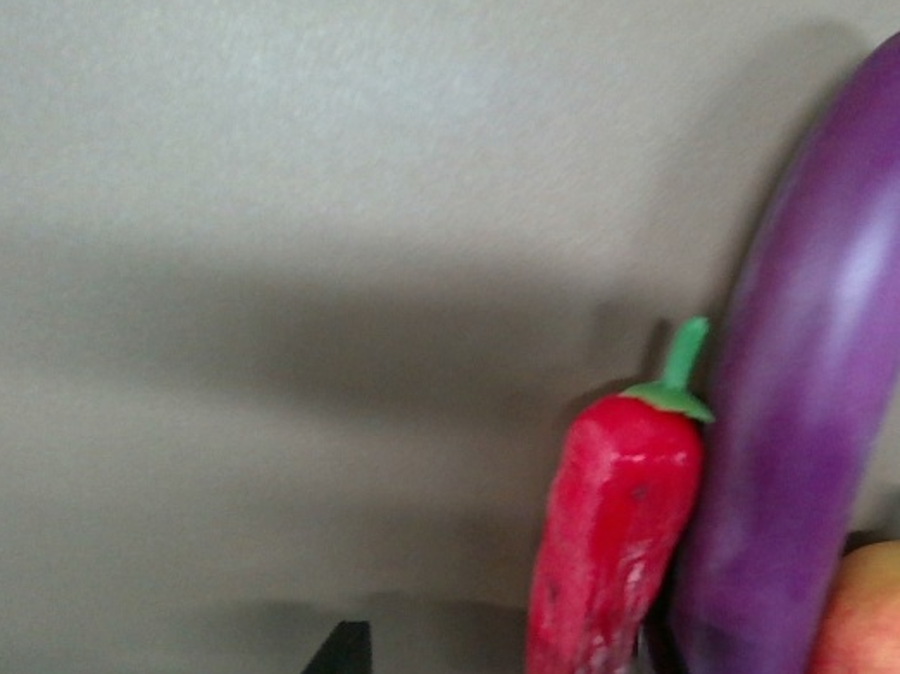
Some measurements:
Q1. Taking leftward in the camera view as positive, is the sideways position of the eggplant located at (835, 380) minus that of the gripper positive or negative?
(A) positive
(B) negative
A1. (B) negative

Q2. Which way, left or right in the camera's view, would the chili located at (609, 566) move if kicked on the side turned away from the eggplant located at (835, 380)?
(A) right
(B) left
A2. (A) right

